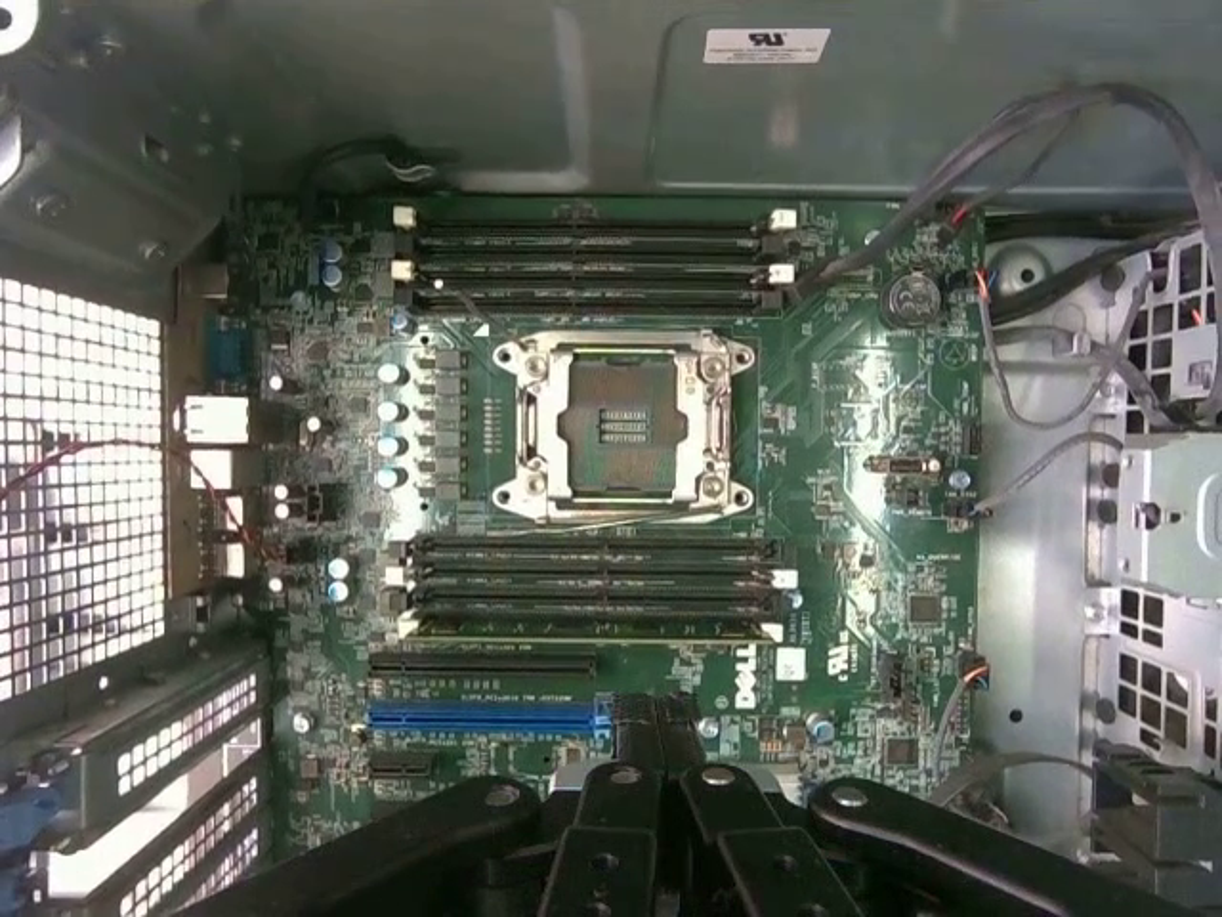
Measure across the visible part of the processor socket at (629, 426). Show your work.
Actual size ≈ 8.3 cm
Opposite edges: (518, 426), (730, 426)
Apparent size = 730 - 518 = 212 px
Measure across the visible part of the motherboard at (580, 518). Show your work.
Actual size ≈ 28.0 cm
Opposite edges: (262, 528), (970, 507)
Apparent size = √((970 - 262)² + (528 - 507)²) = 708 px
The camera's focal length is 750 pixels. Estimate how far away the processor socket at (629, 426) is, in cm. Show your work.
Distance from the camera = focal length · actual size / apparent size = 750 · 8.3 / 212 = 29.4 cm
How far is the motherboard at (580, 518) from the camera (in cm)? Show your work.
Distance from the camera = focal length · actual size / apparent size = 750 · 28.0 / 708 = 29.7 cm
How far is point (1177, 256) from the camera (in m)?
0.29
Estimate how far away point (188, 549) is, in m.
0.28
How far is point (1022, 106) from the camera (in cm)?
21.0
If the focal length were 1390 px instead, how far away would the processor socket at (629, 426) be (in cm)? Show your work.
Distance from the camera = focal length · actual size / apparent size = 1390 · 8.3 / 212 = 54.4 cm
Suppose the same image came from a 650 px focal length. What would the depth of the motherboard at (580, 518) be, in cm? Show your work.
Distance from the camera = focal length · actual size / apparent size = 650 · 28.0 / 708 = 25.7 cm
